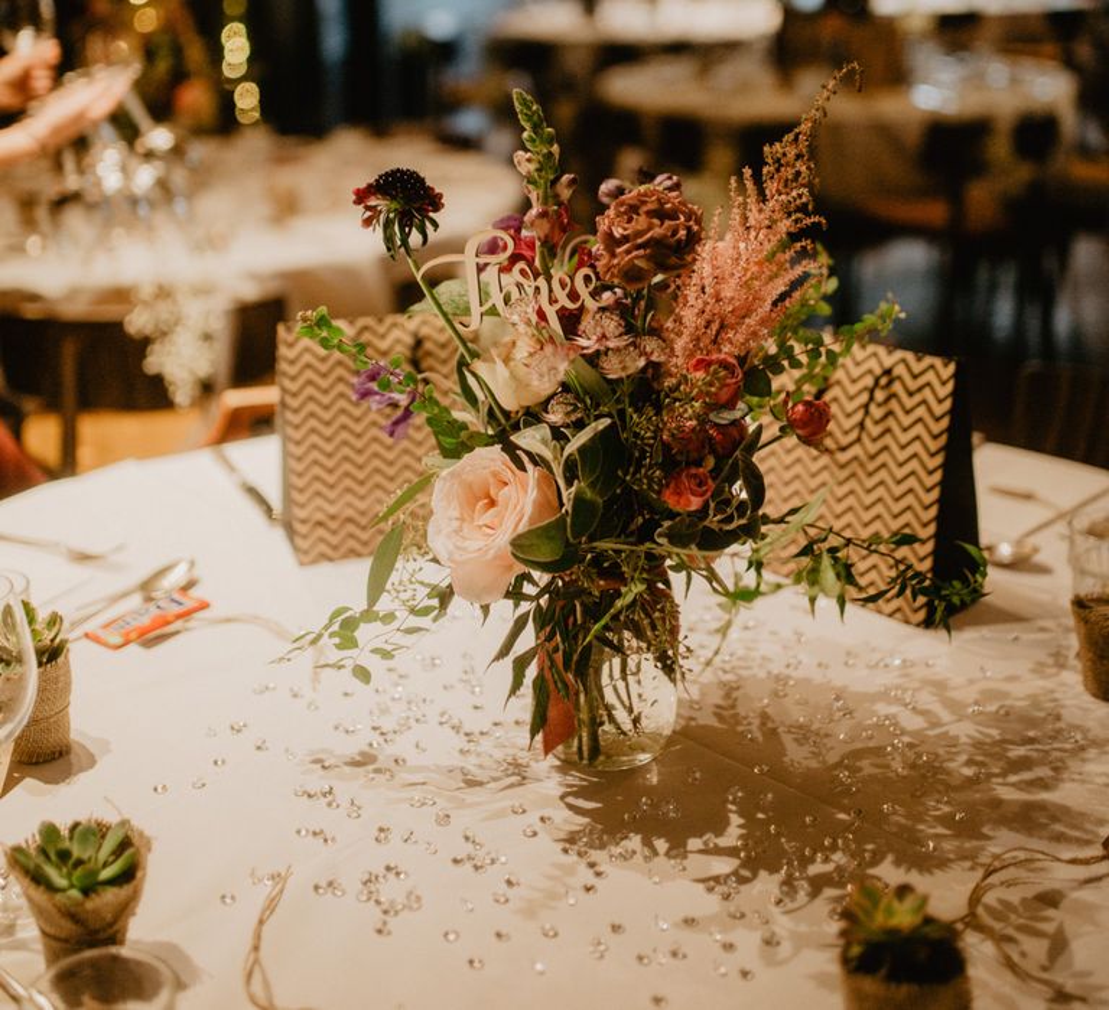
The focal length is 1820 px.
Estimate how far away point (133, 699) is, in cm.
115.8
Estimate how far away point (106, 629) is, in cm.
123.5
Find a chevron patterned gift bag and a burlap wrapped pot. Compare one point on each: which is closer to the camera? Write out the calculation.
Chevron patterned gift bag: pixel (890, 465), depth ≈ 124.6 cm
Burlap wrapped pot: pixel (48, 716), depth ≈ 107.1 cm
Compare the depths: 107.1 < 124.6
Answer: burlap wrapped pot
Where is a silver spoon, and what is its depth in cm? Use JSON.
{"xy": [142, 586], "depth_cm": 129.4}
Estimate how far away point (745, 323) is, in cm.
100.0
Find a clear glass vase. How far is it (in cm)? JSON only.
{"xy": [620, 712], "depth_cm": 108.2}
